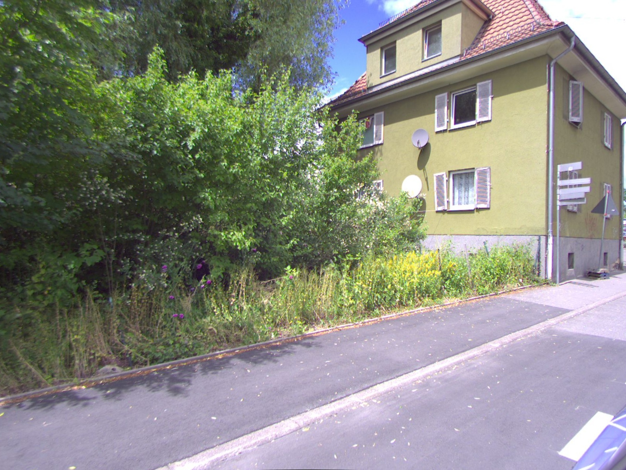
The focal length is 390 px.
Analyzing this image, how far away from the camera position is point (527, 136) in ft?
38.5

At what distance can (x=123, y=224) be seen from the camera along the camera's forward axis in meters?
5.54

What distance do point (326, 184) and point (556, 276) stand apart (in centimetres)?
821

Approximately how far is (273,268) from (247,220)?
1.04 m

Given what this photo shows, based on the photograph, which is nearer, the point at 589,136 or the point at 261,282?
the point at 261,282

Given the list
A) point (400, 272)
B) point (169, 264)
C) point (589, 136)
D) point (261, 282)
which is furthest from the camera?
point (589, 136)

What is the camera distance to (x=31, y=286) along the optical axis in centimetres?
430

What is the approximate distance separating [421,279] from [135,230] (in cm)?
534

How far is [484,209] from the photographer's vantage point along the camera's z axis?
1272 cm

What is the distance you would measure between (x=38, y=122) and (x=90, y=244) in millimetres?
1664

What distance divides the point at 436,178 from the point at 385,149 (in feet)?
8.88

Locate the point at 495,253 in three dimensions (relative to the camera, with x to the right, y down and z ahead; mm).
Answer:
(4853, 465, 10409)

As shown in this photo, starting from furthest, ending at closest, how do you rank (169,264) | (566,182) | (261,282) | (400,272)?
1. (566,182)
2. (400,272)
3. (261,282)
4. (169,264)

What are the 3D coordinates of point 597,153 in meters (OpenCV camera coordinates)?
(10.57, -2.91, 14.52)

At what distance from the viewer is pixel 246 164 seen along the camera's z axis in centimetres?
615

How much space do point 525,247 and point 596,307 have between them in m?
3.20

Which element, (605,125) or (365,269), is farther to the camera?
(605,125)

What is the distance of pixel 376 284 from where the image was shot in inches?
294

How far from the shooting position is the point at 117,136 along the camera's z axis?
469 centimetres

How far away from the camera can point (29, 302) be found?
4.22 meters

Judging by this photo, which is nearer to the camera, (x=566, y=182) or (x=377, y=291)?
(x=377, y=291)

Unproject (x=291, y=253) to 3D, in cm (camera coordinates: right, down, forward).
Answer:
(-39, 33, 692)

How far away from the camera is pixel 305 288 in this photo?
23.6ft
